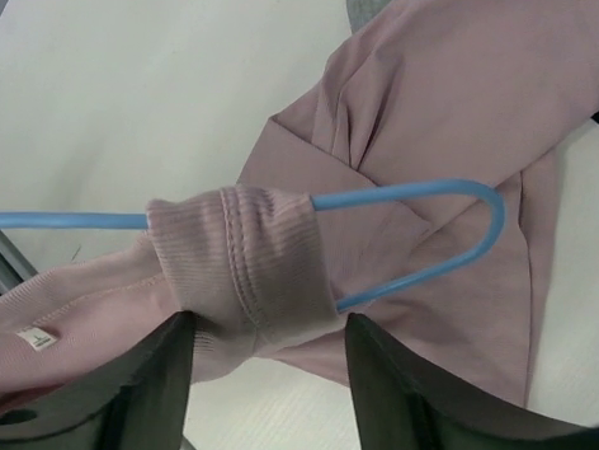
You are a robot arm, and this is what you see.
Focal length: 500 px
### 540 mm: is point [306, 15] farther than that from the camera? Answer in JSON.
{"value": false}

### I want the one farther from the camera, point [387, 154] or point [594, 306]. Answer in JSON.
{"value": "point [387, 154]"}

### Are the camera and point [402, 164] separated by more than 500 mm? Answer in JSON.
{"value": false}

